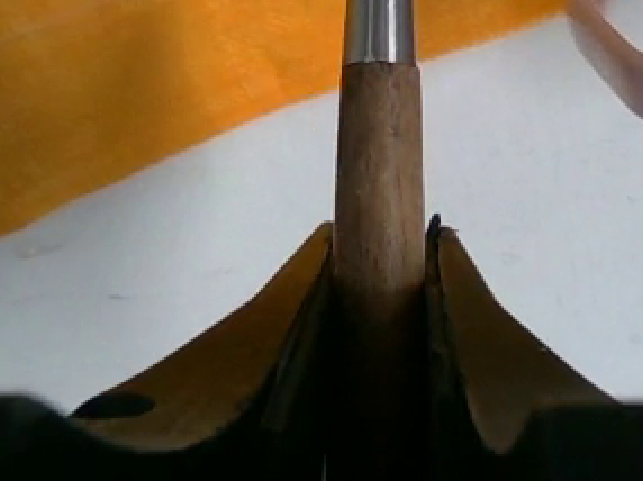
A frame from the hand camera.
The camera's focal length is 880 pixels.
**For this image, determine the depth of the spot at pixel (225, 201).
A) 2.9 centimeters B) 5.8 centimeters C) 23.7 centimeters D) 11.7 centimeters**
C

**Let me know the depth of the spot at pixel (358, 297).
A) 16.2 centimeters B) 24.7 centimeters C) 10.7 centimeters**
C

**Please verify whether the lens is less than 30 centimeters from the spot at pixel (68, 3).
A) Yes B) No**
A

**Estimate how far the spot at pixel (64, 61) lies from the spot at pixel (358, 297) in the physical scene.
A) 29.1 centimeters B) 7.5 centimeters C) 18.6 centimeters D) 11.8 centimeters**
D

